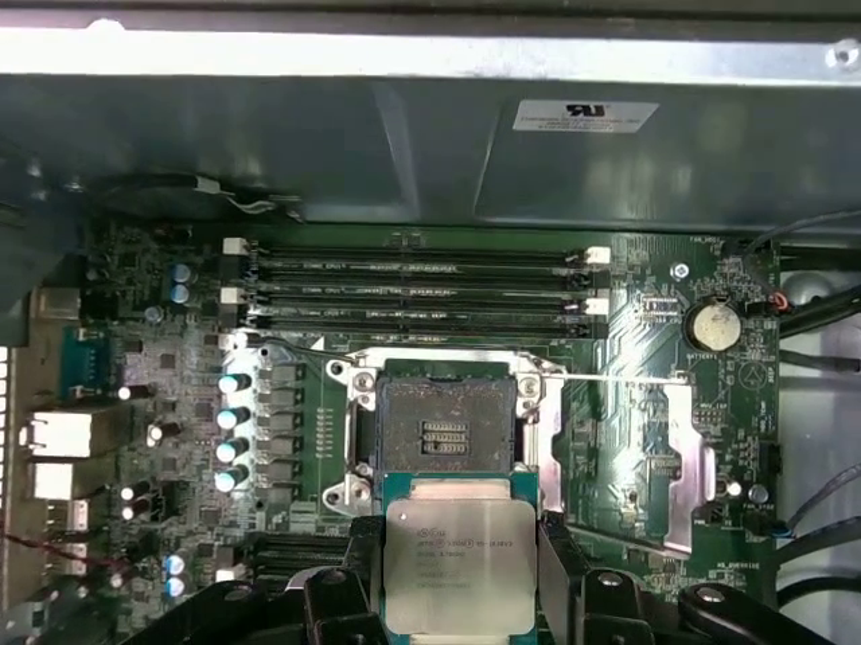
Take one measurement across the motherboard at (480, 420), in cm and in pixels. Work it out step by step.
Physical span: about 28.2 cm
Edges: (115, 428), (776, 414)
Span in pixels = sqrt((776 - 115)^2 + (428 - 414)^2) = 661 px
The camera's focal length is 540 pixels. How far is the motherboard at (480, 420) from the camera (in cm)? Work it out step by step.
Depth = focal length * physical span / span in pixels = 540 * 28.2 / 661 = 23.0 cm
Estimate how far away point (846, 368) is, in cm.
24.1
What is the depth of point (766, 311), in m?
0.22
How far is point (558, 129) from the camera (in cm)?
12.9
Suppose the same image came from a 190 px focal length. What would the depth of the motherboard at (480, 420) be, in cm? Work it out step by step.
Depth = focal length * physical span / span in pixels = 190 * 28.2 / 661 = 8.1 cm
